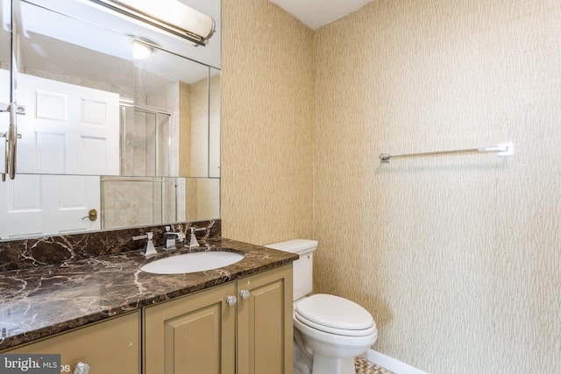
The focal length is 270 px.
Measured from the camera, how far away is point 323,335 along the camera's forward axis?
52.6 inches

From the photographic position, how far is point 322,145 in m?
2.07

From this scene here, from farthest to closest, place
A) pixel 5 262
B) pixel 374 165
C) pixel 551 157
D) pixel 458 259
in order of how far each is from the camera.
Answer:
1. pixel 374 165
2. pixel 458 259
3. pixel 551 157
4. pixel 5 262

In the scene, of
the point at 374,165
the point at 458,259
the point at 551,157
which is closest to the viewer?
the point at 551,157

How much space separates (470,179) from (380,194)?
0.48 m

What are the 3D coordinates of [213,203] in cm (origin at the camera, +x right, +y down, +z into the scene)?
(-38, 9, 151)

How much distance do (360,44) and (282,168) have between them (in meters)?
0.99

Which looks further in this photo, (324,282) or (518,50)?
(324,282)

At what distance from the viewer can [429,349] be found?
1.55 metres

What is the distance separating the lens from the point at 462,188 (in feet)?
4.70

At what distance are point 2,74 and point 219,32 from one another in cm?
97

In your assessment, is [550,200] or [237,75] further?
[237,75]

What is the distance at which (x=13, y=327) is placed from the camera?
1.84 feet

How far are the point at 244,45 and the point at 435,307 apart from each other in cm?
189

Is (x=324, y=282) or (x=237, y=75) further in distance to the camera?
(x=324, y=282)

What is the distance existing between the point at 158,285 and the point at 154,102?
925 mm

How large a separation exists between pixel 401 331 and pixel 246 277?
1.24 m

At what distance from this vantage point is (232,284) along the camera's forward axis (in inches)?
36.6

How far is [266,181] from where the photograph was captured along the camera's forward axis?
5.78 ft

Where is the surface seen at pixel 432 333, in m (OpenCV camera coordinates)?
(0.87, 0.84, 1.54)

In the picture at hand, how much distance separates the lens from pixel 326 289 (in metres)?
2.02

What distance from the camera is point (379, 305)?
5.74ft

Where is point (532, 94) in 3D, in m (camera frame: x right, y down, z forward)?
(1.17, -0.43, 1.25)
